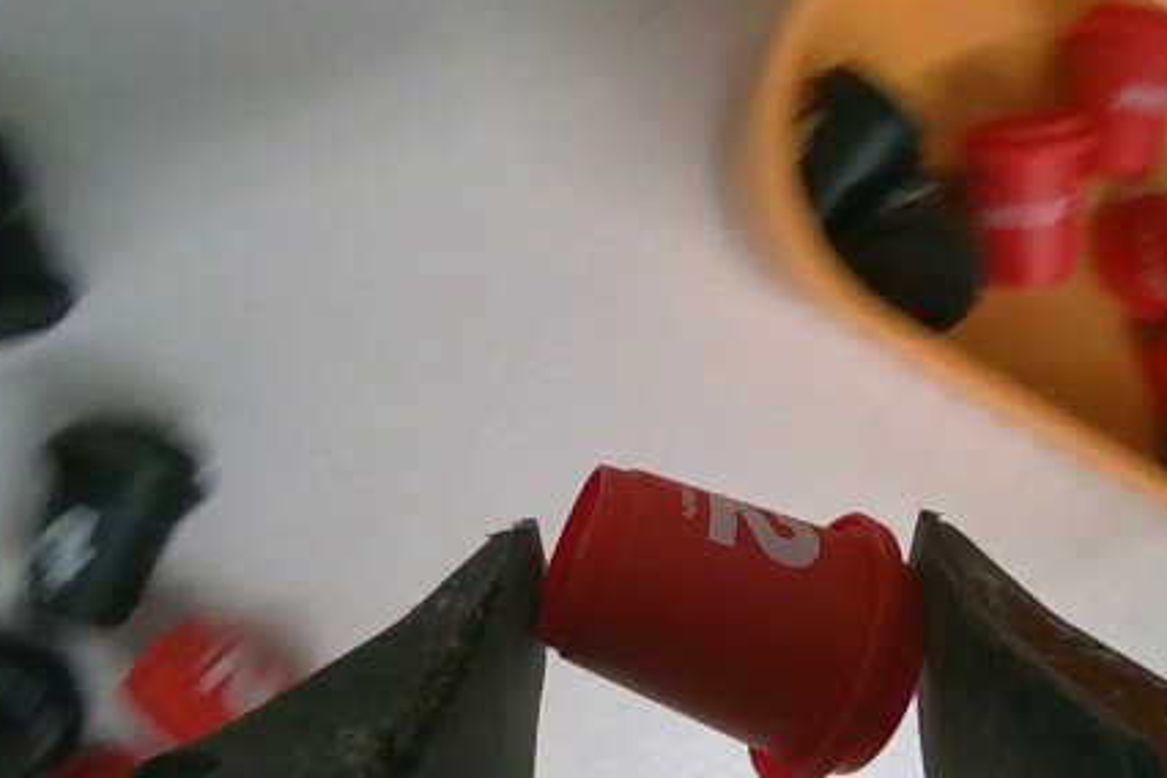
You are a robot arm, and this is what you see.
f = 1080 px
Operator: If the loose capsules at (108, 516) slid into the red capsule at (730, 604), which way would the red capsule at (730, 604) get knocked from the camera's view, left or right?
Robot: right
Operator: Looking from the camera, should the label 'the loose capsules at (108, 516) is on the left of the red capsule at (730, 604)' be rejected?
Robot: no
Operator: When rendering a z-buffer whose values increase with distance from the camera, which has the smaller value, the loose capsules at (108, 516) or the red capsule at (730, 604)?
Robot: the red capsule
